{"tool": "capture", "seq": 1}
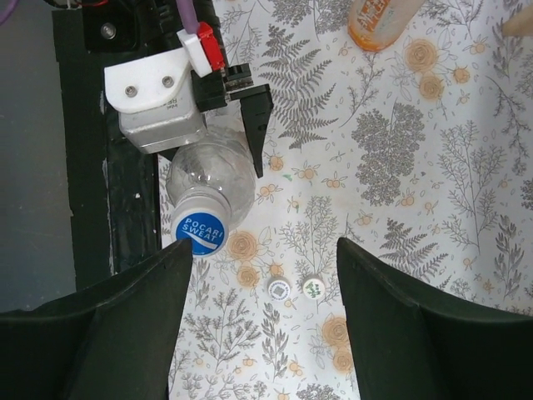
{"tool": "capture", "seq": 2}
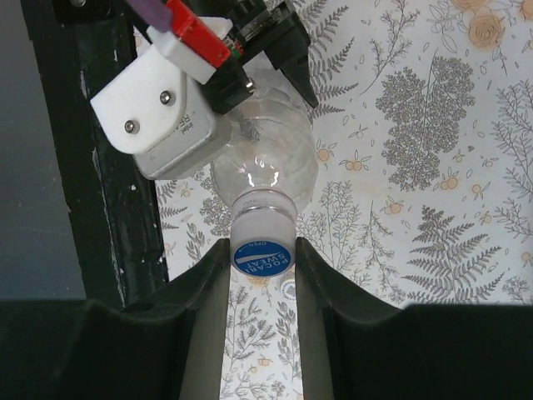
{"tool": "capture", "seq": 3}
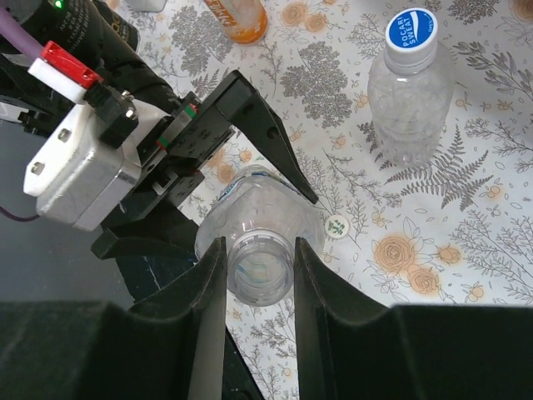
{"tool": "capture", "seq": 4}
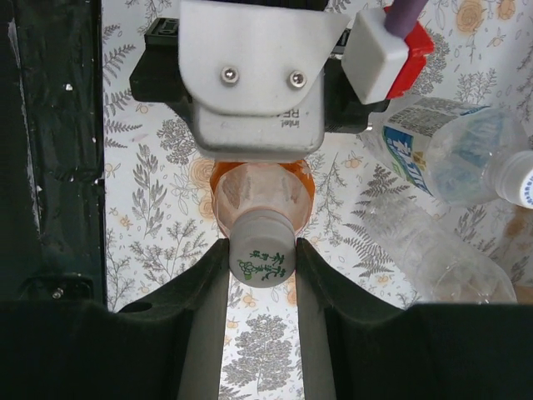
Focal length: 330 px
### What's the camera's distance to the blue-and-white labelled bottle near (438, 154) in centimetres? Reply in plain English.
In this image, the depth of the blue-and-white labelled bottle near (438, 154) is roughly 22.2cm.

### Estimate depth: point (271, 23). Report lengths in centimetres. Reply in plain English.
Along the camera's viewing axis, point (271, 23) is 9.6cm out.

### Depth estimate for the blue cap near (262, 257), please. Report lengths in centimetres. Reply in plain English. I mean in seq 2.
The z-distance from the camera to the blue cap near (262, 257) is 14.0cm.

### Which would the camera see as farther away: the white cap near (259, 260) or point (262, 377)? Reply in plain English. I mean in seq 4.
Looking at the white cap near (259, 260) and point (262, 377), the one further back is point (262, 377).

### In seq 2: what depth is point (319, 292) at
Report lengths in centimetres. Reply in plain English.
Point (319, 292) sits 8.5cm from the camera.

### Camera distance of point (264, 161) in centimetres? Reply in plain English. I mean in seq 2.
The photo places point (264, 161) at a depth of 17.0cm.

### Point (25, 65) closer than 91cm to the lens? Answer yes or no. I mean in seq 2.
yes

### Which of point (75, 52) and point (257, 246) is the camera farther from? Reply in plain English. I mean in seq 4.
Of the two, point (75, 52) and point (257, 246), the farther is point (75, 52).

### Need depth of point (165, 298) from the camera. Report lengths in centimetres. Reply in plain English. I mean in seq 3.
The distance between the lens and point (165, 298) is 8.0cm.

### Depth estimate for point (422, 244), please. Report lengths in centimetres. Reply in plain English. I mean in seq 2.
Point (422, 244) sits 34.8cm from the camera.

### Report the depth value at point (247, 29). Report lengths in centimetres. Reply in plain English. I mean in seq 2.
The camera is separated from point (247, 29) by 15.4cm.

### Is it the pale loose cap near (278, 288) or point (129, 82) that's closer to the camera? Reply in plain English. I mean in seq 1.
Looking at the pale loose cap near (278, 288) and point (129, 82), the camera sits closer to point (129, 82).

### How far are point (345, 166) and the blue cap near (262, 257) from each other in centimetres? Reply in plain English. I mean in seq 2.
The segment joining point (345, 166) and the blue cap near (262, 257) has a length of 23.0cm.

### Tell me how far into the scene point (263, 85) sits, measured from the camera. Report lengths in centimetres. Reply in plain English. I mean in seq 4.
Measured from the camera, point (263, 85) is 9.7cm away.

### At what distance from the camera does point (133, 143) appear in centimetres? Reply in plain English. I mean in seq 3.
Point (133, 143) lies at roughly 15.4cm from the camera.

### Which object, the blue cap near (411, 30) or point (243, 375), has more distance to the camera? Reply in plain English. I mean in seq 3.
In terms of distance to the camera, between the blue cap near (411, 30) and point (243, 375) the larger belongs to point (243, 375).

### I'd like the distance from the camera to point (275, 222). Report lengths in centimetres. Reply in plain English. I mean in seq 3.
Along the camera's viewing axis, point (275, 222) is 16.3cm out.

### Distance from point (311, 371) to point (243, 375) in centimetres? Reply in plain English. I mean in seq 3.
Point (311, 371) lies at a distance from point (243, 375) of about 40.0cm.

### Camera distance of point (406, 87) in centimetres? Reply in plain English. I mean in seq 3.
The depth of point (406, 87) is 22.3cm.

